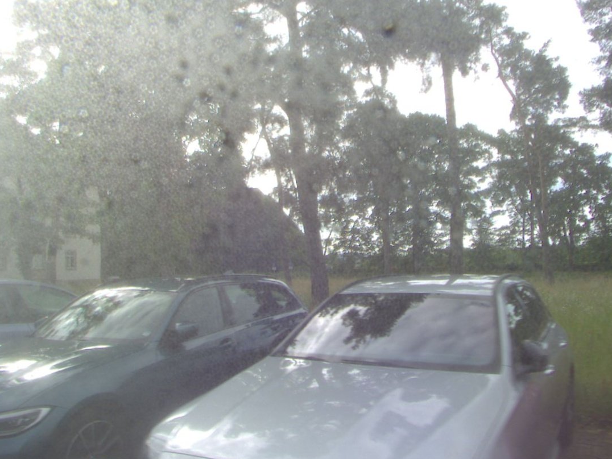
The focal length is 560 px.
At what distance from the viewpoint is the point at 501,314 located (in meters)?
3.47

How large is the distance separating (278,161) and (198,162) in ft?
50.5

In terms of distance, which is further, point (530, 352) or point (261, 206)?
point (261, 206)

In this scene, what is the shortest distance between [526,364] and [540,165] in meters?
48.4

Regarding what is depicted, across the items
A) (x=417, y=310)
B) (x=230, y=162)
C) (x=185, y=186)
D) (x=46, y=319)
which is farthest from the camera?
(x=185, y=186)

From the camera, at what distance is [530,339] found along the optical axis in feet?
12.3

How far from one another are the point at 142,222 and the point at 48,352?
23082 millimetres

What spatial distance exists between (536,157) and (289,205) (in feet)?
155

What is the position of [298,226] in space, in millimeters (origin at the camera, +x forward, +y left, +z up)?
(11861, 165, 53)

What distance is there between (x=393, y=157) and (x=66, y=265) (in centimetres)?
5716

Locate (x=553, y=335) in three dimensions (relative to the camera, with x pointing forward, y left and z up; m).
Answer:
(4.32, -1.90, -0.79)

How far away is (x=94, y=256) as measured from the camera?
213ft

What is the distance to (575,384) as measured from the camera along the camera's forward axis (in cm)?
560

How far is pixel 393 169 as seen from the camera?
497 inches

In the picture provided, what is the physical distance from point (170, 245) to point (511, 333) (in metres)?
22.4

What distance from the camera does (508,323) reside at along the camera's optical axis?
11.0 ft

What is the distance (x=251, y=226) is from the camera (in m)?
10.0

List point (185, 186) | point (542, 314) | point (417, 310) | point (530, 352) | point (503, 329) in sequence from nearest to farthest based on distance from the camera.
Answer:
point (530, 352) → point (503, 329) → point (417, 310) → point (542, 314) → point (185, 186)

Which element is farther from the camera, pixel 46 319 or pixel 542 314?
pixel 46 319

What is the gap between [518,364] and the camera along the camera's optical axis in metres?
3.16

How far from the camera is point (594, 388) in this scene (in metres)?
5.65

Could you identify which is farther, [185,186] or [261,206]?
[185,186]

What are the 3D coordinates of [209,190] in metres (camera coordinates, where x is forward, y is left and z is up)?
(23.36, 4.08, 1.54)
